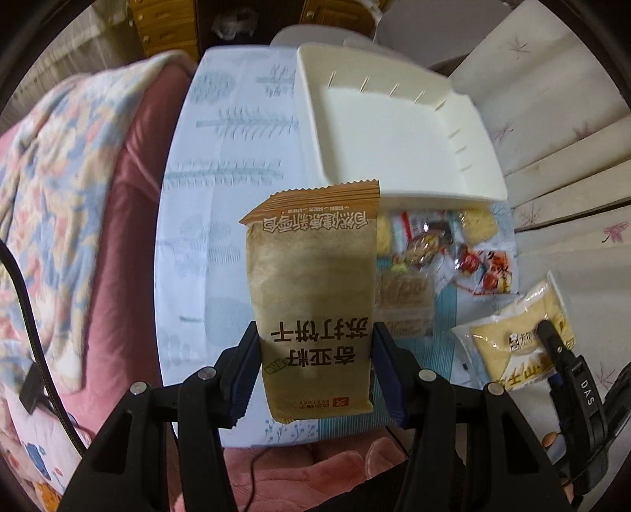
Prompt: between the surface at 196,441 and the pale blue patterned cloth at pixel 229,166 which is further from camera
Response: The pale blue patterned cloth at pixel 229,166

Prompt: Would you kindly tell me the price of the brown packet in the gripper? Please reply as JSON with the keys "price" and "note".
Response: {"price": null, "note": "The price can't be told from the photo."}

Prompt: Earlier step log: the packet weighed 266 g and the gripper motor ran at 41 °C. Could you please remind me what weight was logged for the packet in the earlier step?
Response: 266 g

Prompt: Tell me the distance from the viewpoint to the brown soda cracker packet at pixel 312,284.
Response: Roughly 10.1 centimetres

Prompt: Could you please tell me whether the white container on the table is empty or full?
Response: Empty

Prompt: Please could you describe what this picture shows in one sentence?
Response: A black two-fingered gripper is at a brown packet above a table with a pale blue patterned cover, a white tray and several other packaged items, with pink bedding to the left and a light curtain to the right.

